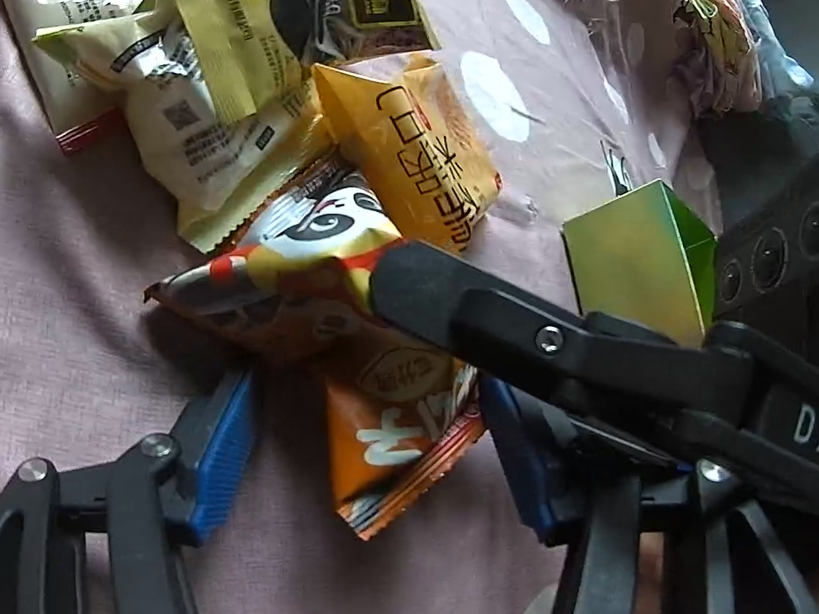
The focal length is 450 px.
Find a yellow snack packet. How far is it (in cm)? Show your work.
Position in the image: (406, 131)
Endpoints: (375, 79), (465, 246)
Apparent size = √((465 − 375)² + (246 − 79)²) = 190 px
Actual size ≈ 6.2 cm
Depth = focal length × actual size ÷ apparent size = 450 × 6.2 ÷ 190 = 14.7 cm
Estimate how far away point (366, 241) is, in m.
0.100
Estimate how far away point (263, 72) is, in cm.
11.7
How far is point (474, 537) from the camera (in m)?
0.145
